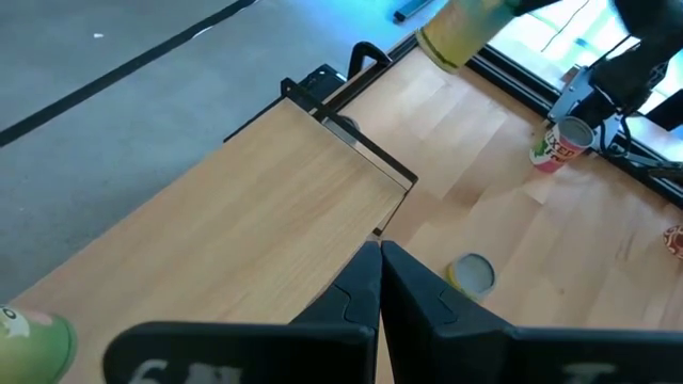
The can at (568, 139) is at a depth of 0.58 metres.
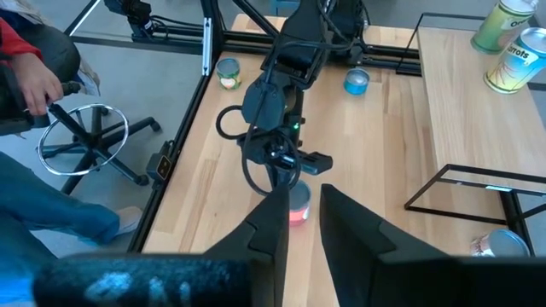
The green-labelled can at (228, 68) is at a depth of 0.72 metres.
